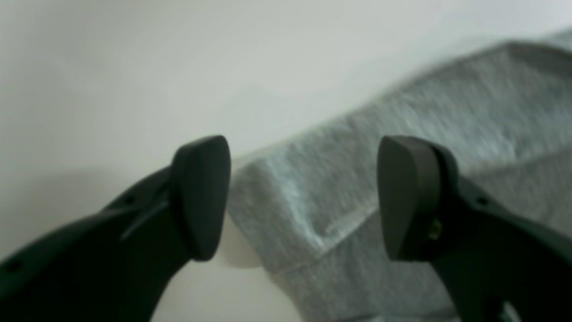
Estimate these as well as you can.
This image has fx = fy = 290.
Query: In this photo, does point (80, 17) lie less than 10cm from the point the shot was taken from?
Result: no
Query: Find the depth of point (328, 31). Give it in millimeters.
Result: 184mm
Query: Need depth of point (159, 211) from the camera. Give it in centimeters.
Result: 7.8cm
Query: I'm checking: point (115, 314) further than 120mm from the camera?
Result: no
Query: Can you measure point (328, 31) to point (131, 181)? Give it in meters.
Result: 0.178m
